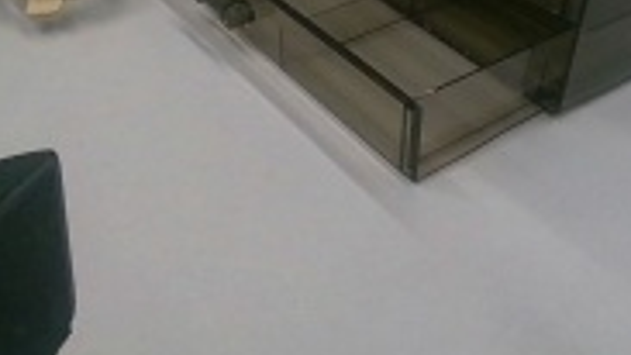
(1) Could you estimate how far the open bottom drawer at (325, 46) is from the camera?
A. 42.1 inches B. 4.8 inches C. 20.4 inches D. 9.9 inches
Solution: D. 9.9 inches
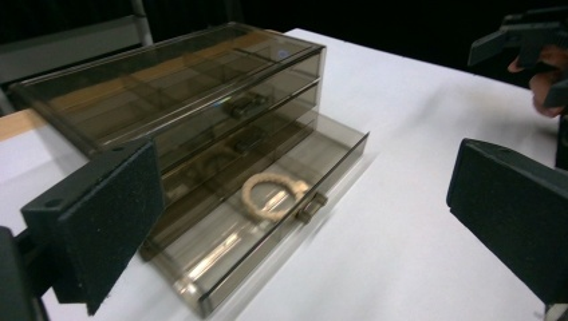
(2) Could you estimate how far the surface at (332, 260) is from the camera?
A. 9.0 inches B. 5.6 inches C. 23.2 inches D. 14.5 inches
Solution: A. 9.0 inches
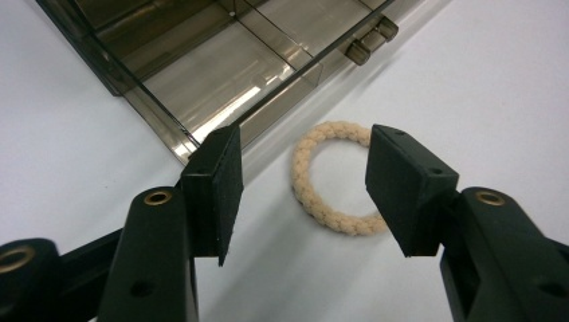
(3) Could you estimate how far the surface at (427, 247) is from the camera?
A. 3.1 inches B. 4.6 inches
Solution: A. 3.1 inches
